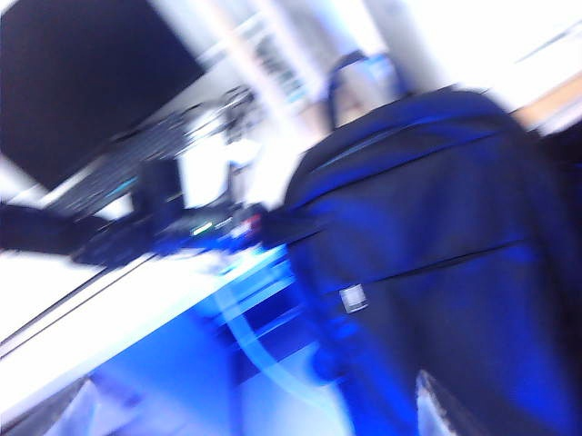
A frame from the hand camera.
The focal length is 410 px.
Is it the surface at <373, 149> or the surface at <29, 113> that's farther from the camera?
the surface at <29, 113>

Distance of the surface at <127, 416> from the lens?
94.1 cm

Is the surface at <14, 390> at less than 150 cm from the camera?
yes

